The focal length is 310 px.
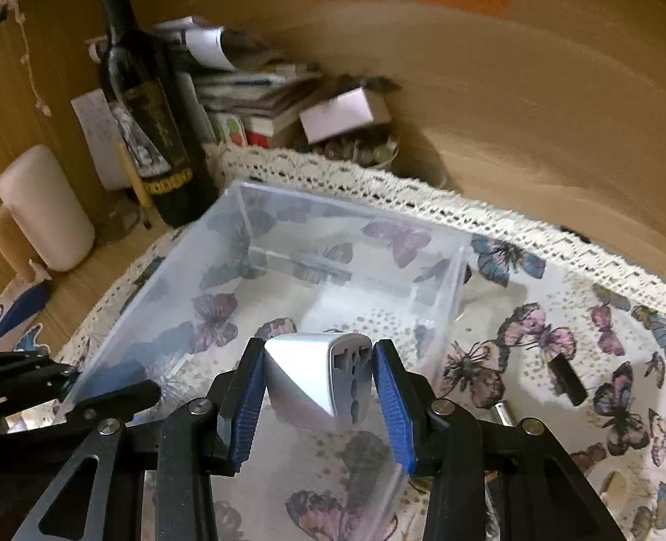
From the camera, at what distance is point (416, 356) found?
19.6cm

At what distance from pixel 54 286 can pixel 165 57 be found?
0.291 meters

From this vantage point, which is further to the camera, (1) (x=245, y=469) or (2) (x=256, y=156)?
(2) (x=256, y=156)

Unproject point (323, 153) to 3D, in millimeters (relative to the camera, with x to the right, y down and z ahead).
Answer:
(-8, -112, 284)

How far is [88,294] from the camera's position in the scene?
25.7 centimetres

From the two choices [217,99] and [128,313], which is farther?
[217,99]

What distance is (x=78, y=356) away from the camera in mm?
199

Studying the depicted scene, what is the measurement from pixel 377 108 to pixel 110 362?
0.296 metres

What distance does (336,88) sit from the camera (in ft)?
0.828

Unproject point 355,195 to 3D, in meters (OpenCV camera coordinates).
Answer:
(0.021, -0.070, 0.281)

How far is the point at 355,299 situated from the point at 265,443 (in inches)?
4.70

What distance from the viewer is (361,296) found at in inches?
9.04

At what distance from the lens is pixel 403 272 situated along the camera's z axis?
204 millimetres

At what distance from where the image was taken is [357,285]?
236mm

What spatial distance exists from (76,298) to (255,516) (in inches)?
11.34

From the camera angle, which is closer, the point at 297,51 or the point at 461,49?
the point at 461,49

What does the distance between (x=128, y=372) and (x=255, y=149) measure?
0.760ft

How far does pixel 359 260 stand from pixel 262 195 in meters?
0.080

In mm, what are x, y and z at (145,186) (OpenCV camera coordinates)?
(-191, -87, 270)

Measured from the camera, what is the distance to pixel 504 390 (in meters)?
0.174

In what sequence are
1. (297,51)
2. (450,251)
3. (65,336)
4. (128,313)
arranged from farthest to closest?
(297,51)
(65,336)
(450,251)
(128,313)

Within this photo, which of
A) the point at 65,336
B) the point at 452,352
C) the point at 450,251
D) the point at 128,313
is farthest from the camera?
the point at 65,336

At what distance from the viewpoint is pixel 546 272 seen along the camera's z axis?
234 millimetres
